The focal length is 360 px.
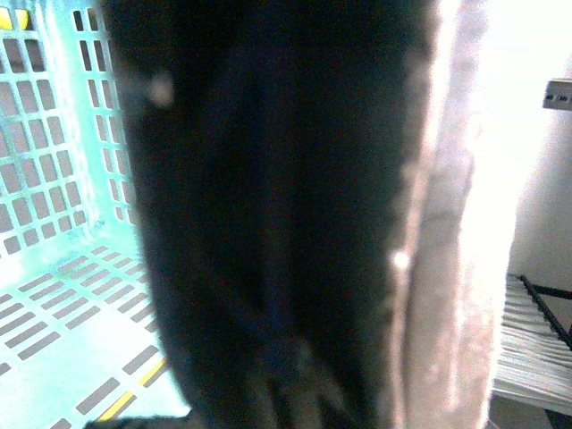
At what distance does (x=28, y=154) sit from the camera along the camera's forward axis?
0.849ft

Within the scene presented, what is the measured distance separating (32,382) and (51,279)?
0.096 meters

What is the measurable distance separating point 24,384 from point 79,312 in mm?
57

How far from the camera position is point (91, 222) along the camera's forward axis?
0.310 meters

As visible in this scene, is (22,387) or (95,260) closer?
(22,387)

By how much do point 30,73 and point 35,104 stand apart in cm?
2.0

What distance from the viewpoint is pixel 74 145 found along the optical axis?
0.934ft

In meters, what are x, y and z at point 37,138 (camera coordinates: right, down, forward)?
(-0.184, -0.061, 0.263)

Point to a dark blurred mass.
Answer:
[286, 215]

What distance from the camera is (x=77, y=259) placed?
0.979 feet

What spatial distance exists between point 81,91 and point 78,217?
103 millimetres

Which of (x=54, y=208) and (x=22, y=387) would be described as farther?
(x=54, y=208)

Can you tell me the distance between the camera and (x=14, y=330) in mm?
232

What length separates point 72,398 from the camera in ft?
0.645

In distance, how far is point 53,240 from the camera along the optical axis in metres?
0.286

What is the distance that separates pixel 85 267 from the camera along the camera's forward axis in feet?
0.957

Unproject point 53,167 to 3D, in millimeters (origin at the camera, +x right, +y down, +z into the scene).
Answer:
(-182, -41, 276)
